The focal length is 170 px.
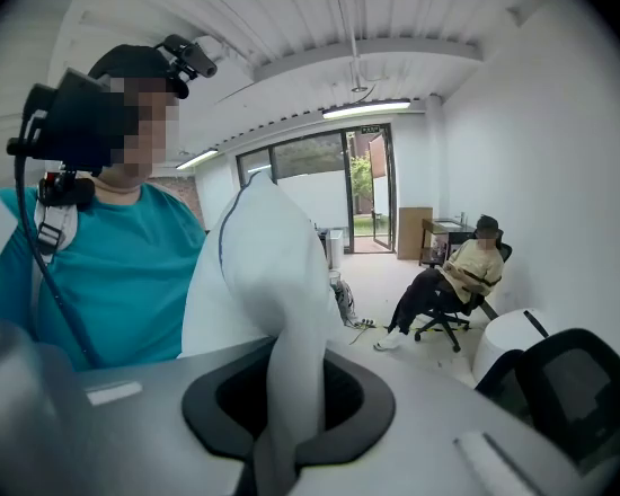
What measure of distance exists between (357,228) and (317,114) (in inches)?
99.78

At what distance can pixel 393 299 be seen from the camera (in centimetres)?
205.1

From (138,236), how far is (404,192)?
3.528 meters

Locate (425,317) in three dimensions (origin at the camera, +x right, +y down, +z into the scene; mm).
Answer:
(1280, 738, 1609)

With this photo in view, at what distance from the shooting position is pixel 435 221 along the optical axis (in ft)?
7.861

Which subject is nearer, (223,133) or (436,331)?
(436,331)

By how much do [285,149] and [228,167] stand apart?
1.495 meters

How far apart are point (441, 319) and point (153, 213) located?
207.6 cm

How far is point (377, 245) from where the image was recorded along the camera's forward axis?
3.961 m

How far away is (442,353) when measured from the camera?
1145 millimetres

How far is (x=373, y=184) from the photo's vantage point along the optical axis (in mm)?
3615

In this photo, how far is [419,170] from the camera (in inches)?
106.09

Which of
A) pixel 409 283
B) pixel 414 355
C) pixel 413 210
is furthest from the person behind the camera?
pixel 413 210

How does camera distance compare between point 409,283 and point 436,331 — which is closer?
point 436,331

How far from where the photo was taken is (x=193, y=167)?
392.3cm

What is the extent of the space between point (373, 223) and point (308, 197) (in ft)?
5.239

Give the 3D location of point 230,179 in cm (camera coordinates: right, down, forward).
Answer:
(-194.1, -172.0, 383.0)

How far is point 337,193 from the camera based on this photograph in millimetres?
3558

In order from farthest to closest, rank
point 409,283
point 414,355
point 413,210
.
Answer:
point 413,210 → point 409,283 → point 414,355

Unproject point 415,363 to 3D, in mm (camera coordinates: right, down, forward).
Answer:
(891, 933, 1124)

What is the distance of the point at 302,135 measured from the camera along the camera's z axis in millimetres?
3363

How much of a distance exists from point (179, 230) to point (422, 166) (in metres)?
3.581
